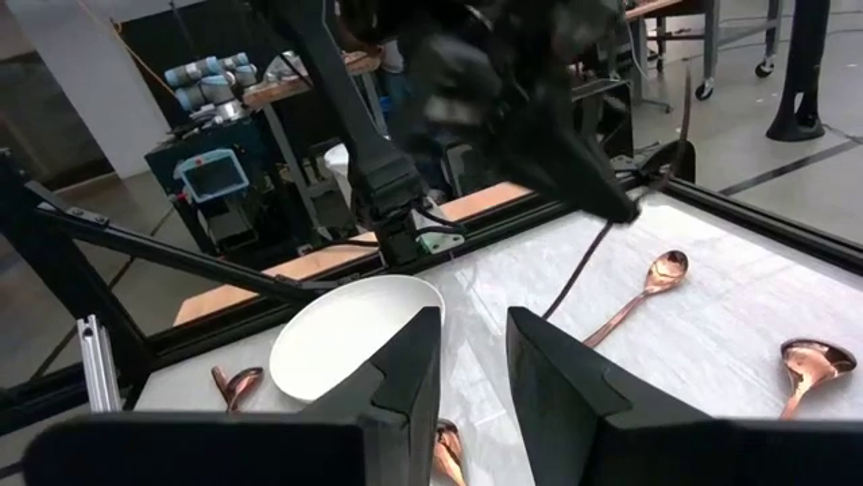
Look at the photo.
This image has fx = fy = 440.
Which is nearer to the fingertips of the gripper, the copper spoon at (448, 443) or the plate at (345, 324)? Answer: Comparing distances from the fingertips to the copper spoon at (448, 443) and to the plate, the shorter one belongs to the copper spoon.
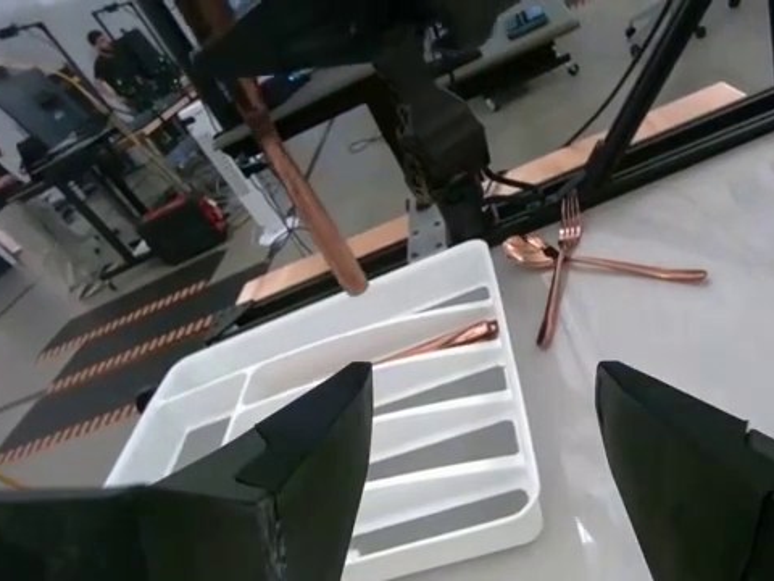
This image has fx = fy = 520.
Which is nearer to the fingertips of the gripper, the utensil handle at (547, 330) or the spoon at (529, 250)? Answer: Comparing distances from the fingertips to the utensil handle at (547, 330) and to the spoon at (529, 250), the shorter one belongs to the utensil handle.
